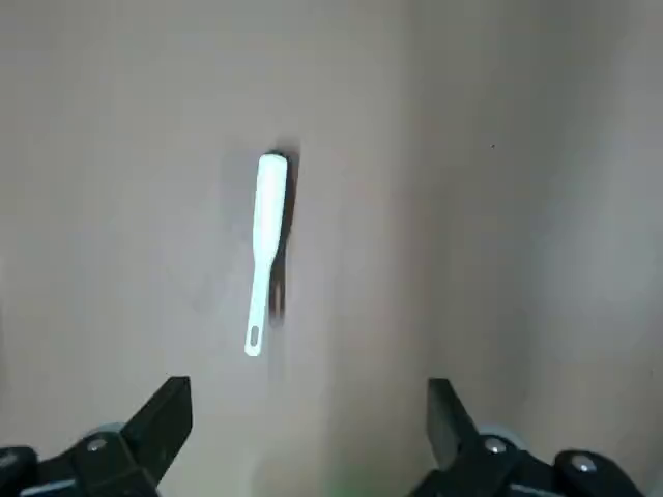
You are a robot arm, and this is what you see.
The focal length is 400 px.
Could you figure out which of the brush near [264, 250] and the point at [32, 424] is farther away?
The point at [32, 424].
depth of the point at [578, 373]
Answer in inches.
25.1 inches.
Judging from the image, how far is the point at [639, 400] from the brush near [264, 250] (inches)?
25.3 inches.
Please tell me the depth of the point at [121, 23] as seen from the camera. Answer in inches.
22.2 inches.
